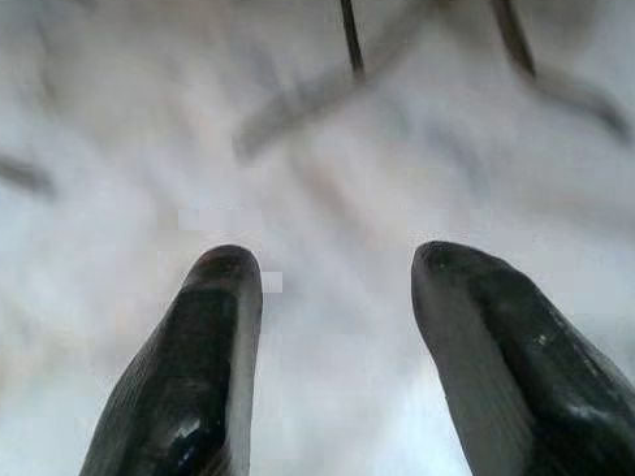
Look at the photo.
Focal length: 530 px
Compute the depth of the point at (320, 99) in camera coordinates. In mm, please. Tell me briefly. Looks like 944 mm.
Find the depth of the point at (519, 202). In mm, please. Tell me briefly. Close to 873 mm.
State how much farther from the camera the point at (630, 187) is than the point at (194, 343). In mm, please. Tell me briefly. 832 mm farther.
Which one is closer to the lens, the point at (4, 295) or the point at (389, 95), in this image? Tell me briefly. The point at (4, 295) is the nearer one.
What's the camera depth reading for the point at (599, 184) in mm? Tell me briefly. Maybe 894 mm.
